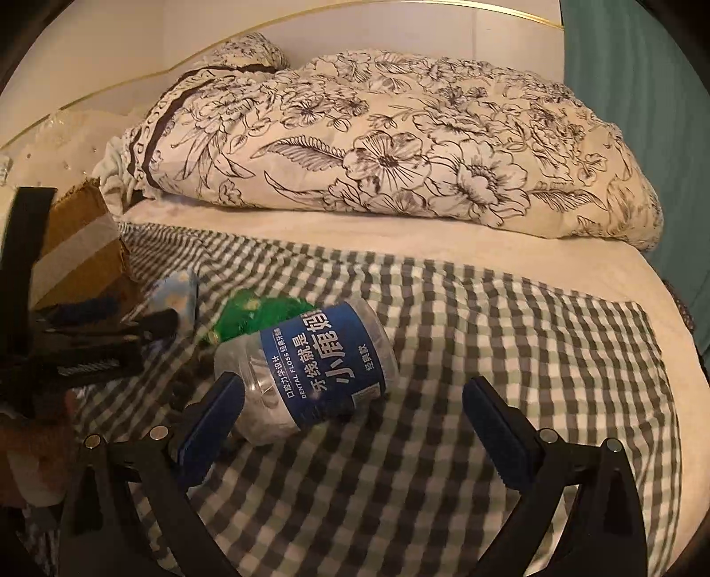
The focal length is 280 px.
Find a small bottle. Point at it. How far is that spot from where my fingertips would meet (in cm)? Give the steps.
Where the fingertips would meet: pixel (356, 374), depth: about 12.9 cm
Small bottle: pixel (309, 369), depth: about 12.1 cm
Ahead = object depth - fingertip depth = 12.1 - 12.9 = -0.8 cm
Right of the fingertips: about -2.2 cm
Down from the fingertips: about -0.4 cm
Distance = sqrt(ahead^2 + right^2 + down^2) = sqrt((-0.8)^2 + (-2.2)^2 + (-0.4)^2) = 2.4 cm
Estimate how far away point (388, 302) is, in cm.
21.8
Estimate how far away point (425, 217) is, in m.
0.335
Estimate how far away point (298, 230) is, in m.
0.329
